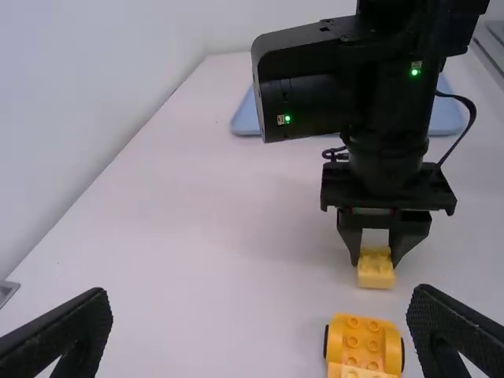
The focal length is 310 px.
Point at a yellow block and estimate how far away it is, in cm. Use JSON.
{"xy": [375, 267], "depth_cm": 29.4}
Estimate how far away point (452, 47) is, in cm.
16.8
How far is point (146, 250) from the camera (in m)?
0.39
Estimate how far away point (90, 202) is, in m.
0.48
